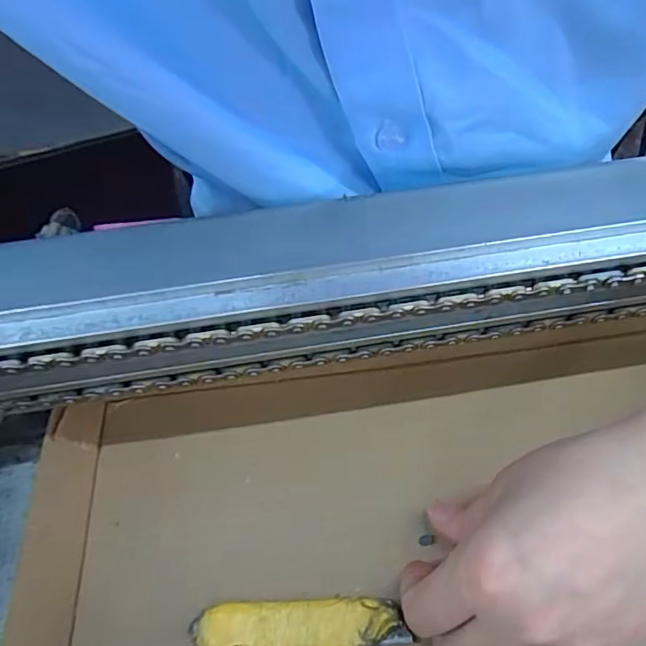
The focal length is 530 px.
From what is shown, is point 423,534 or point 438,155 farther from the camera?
point 423,534

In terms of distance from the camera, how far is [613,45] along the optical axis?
17.5 cm

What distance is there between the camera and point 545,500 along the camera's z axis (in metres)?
0.162

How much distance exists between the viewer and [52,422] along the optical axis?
28.3 cm

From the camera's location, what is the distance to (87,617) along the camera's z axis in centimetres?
26.0

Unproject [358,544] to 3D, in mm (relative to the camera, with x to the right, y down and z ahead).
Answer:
(20, 109, 250)

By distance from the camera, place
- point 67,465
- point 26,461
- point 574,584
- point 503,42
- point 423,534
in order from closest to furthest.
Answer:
point 574,584 → point 503,42 → point 423,534 → point 67,465 → point 26,461

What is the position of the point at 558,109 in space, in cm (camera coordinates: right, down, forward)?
(9.2, -8.1, 19.3)

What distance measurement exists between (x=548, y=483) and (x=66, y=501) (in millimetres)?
227

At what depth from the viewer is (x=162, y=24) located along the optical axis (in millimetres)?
185

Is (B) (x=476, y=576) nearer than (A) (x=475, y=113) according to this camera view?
Yes

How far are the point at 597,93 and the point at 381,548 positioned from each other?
21.7 cm

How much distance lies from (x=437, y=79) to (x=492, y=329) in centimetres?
9.9

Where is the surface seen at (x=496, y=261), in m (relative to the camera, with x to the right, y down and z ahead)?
(0.067, -0.023, 0.191)

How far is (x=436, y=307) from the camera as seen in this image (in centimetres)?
19.8

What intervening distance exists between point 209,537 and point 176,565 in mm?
18

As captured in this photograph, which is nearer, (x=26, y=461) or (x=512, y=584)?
(x=512, y=584)

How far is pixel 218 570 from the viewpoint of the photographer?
26.1 centimetres

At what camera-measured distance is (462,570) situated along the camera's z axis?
0.169 metres

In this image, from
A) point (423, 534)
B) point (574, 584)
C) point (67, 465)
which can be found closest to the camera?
point (574, 584)

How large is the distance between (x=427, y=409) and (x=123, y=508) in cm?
16.1

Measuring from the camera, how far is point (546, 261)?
187 millimetres

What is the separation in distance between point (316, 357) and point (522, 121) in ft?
0.415
